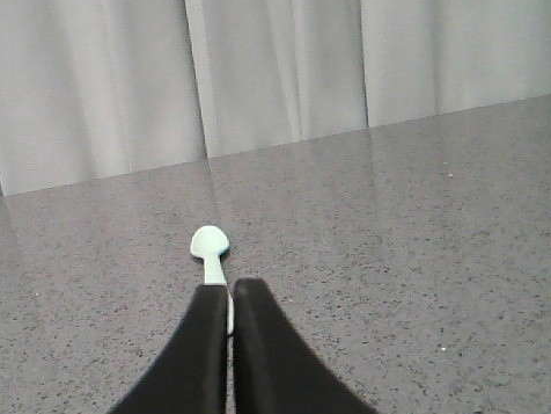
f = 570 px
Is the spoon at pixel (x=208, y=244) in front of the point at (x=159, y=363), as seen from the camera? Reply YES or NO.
NO.

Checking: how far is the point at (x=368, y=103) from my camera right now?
0.803 meters.

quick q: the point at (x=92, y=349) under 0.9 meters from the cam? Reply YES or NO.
YES.

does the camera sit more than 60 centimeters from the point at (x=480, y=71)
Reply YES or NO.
YES.

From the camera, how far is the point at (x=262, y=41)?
0.757 meters.

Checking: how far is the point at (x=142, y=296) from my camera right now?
0.429 meters.

